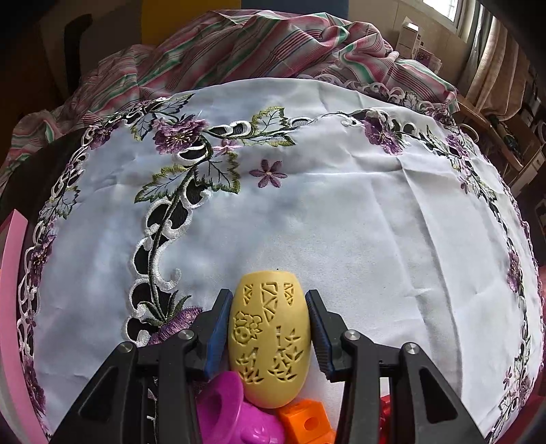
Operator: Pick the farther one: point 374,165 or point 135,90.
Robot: point 135,90
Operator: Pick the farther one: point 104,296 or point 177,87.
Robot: point 177,87
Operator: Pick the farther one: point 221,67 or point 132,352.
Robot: point 221,67
